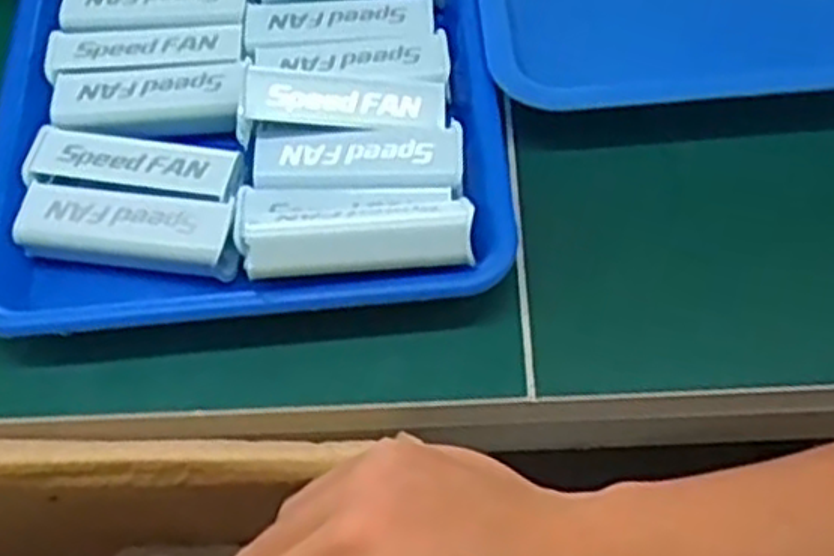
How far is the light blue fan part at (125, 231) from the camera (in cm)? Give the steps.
Opposite edges: (13, 221), (234, 246)
Actual size ≈ 10.4 cm
Size in the image = √((234 − 13)² + (246 − 221)²) = 222 px
Focal length ≈ 970 px
Distance = focal length × actual size ÷ size in the image = 970 × 10.4 ÷ 222 = 45.4 cm
